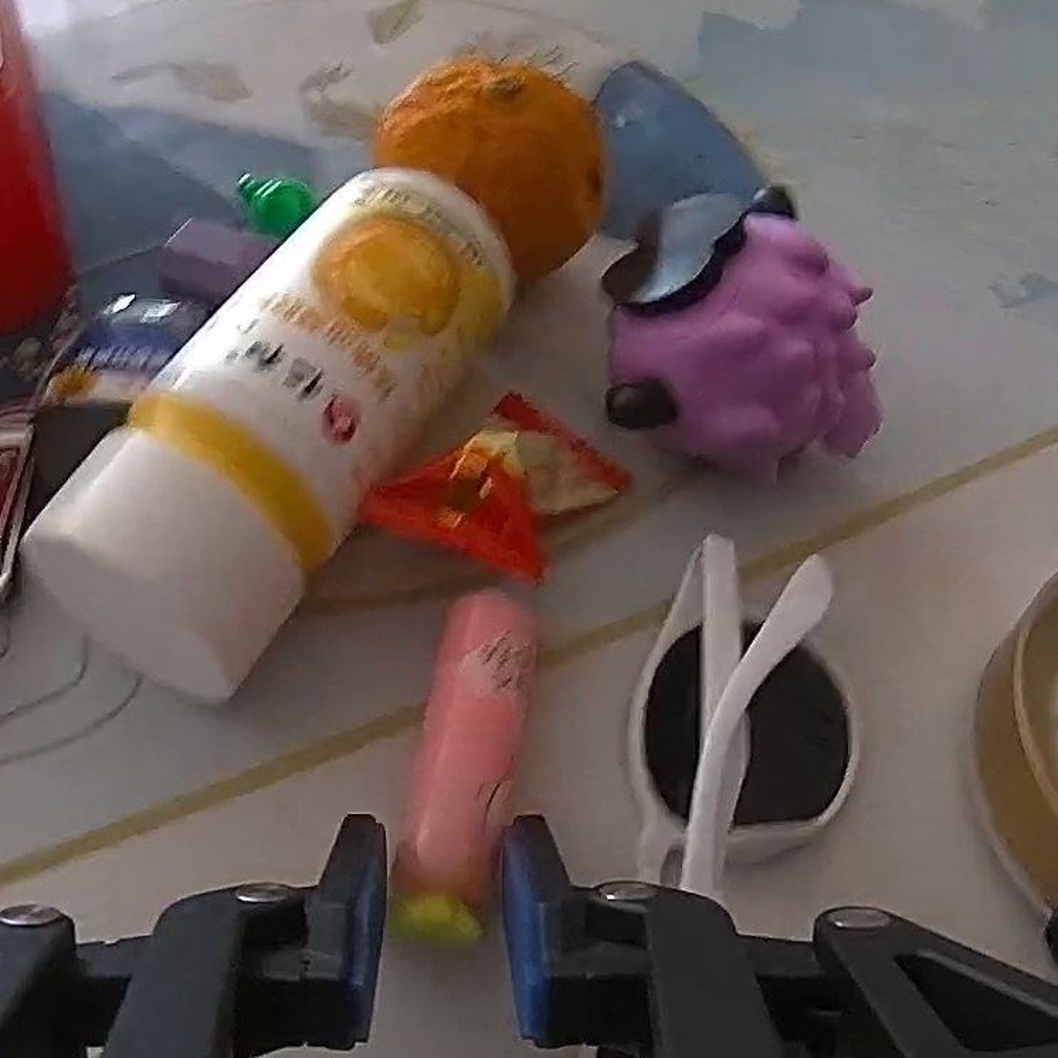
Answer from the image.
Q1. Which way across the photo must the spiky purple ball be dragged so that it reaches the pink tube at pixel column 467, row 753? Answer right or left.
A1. Left.

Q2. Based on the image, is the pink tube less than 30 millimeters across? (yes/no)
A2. Yes.

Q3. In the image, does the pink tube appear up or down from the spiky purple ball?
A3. Down.

